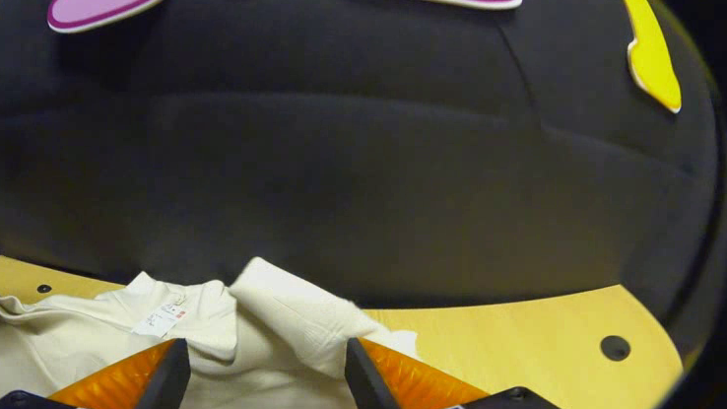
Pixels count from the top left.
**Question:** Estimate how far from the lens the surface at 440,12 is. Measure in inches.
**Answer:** around 7.3 in

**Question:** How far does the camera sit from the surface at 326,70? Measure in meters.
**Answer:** around 0.201 m

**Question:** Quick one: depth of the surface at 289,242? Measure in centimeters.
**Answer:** around 27.9 cm

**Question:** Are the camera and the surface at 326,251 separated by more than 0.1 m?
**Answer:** yes

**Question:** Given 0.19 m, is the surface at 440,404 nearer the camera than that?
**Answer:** yes

